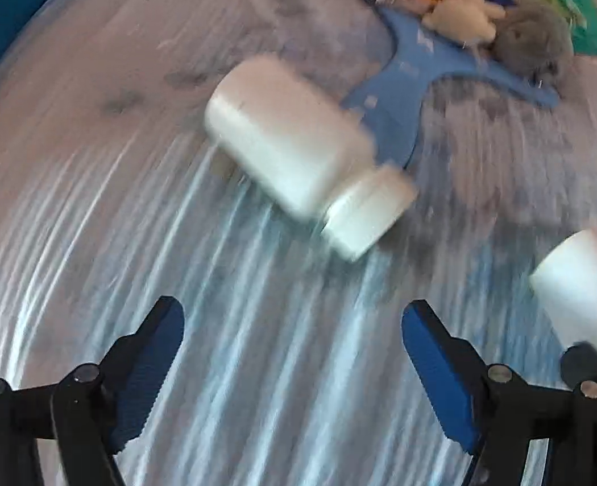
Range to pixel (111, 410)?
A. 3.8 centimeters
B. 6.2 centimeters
B. 6.2 centimeters
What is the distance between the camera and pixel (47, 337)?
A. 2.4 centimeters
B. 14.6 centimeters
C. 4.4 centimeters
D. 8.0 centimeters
B. 14.6 centimeters
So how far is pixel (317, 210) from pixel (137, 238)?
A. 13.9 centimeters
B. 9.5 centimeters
B. 9.5 centimeters
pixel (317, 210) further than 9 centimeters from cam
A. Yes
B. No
A. Yes
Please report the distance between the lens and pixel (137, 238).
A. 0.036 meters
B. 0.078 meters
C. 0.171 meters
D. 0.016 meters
C. 0.171 meters
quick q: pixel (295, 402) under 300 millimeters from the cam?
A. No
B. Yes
B. Yes
